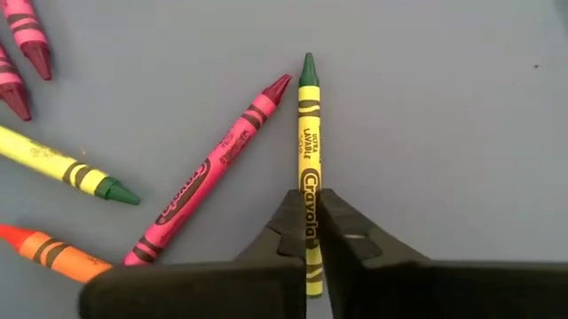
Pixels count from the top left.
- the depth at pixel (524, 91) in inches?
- In camera coordinates, pixel (524, 91) has a depth of 5.0 inches.
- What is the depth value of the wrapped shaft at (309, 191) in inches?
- The range from the camera to the wrapped shaft at (309, 191) is 4.1 inches.
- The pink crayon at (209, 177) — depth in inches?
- Judging by eye, the pink crayon at (209, 177) is 4.1 inches from the camera.
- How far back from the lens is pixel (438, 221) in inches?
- The estimated depth of pixel (438, 221) from the camera is 4.6 inches.
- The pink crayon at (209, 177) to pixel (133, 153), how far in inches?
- As the crow flies, the pink crayon at (209, 177) to pixel (133, 153) is 1.2 inches.
